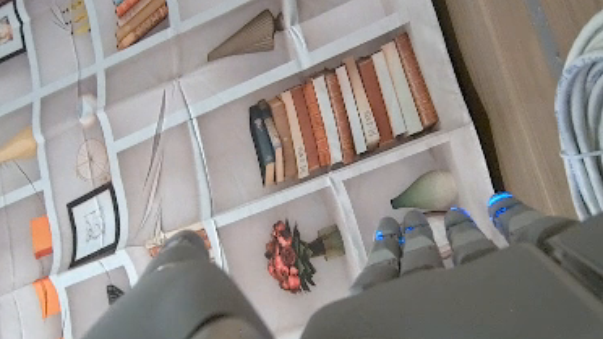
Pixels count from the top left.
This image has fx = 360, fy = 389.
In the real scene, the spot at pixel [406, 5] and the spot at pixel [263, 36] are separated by 20.9 centimetres, point to point.
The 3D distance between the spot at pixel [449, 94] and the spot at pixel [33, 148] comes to 69.4 centimetres.
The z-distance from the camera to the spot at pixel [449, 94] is 43.8 centimetres.
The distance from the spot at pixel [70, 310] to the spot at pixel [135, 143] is 26.9 centimetres.
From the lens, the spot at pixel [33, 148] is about 66.4 centimetres away.
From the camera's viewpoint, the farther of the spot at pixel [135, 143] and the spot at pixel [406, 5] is the spot at pixel [135, 143].
